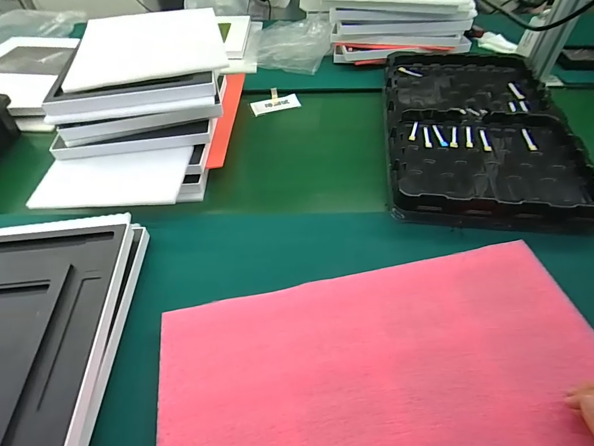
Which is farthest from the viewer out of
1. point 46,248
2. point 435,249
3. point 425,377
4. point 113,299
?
point 435,249

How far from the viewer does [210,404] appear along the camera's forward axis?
357 millimetres

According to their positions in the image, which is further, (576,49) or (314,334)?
(576,49)

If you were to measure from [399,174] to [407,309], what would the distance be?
0.219 m

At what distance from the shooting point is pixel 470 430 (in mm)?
336

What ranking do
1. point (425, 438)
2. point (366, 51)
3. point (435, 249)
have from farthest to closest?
point (366, 51)
point (435, 249)
point (425, 438)

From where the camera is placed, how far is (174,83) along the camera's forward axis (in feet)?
1.760

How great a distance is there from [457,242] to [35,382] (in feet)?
1.796

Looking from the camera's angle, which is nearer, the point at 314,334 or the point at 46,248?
the point at 314,334

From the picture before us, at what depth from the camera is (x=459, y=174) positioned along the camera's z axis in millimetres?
561

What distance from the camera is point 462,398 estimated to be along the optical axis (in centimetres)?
35.1

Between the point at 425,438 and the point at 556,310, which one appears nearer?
the point at 425,438

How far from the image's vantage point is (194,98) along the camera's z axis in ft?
1.785

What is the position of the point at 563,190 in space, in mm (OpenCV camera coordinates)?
(398, -49, 511)

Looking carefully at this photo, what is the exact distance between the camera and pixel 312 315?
411 millimetres

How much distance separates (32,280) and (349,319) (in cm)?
38.0

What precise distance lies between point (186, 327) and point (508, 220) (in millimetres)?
456

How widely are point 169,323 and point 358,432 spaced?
238 mm

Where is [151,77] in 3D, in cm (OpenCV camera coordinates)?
(-22.2, -22.1, 53.0)

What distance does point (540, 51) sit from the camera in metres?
0.738

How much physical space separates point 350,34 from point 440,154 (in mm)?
423

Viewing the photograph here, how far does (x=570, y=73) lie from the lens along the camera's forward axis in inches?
32.00

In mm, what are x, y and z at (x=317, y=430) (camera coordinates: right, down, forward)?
(20, 204, 341)
